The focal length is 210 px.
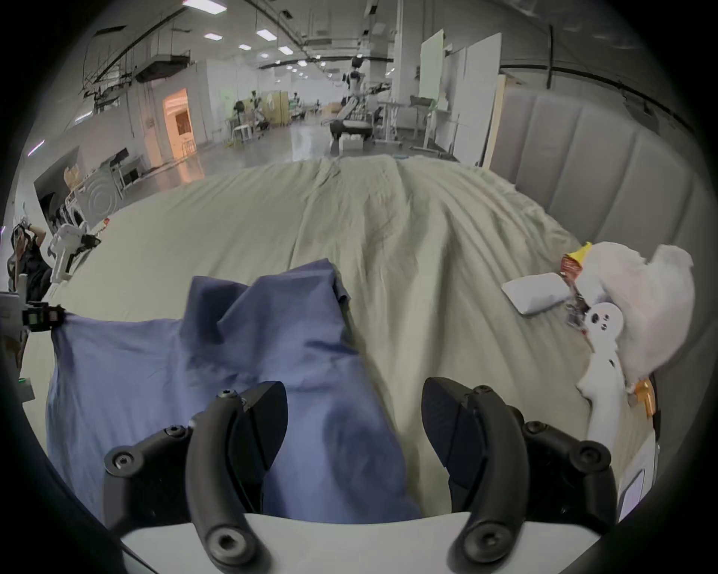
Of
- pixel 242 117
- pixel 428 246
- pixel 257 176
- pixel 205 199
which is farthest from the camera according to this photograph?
pixel 242 117

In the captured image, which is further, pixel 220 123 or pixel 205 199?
pixel 220 123

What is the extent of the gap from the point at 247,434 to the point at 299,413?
0.255ft

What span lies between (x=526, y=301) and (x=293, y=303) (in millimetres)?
254

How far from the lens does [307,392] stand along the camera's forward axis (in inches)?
5.56

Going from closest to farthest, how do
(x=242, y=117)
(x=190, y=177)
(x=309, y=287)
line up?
1. (x=309, y=287)
2. (x=190, y=177)
3. (x=242, y=117)

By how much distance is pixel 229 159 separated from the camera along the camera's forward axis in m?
2.856

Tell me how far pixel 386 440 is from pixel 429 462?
3.9 centimetres

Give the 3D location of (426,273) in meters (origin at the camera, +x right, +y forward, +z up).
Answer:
(0.076, 0.232, 0.016)

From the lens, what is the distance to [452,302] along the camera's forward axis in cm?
20.8

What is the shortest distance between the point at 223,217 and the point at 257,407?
388 mm

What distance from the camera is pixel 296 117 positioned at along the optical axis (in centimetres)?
481.8

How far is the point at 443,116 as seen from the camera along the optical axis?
244.2cm

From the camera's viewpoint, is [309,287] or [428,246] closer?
[309,287]

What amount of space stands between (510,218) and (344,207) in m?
0.318

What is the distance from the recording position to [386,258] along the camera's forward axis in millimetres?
253

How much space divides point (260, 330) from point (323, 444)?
0.367 feet

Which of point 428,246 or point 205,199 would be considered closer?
point 428,246

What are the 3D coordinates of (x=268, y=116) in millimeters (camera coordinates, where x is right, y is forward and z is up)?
(-2658, 4502, 5016)

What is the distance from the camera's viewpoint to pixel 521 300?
0.641ft

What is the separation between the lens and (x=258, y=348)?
0.170 meters

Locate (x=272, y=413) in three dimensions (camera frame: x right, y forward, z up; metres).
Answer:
(-0.042, 0.087, -0.062)

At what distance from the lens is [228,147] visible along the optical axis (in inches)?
143.34
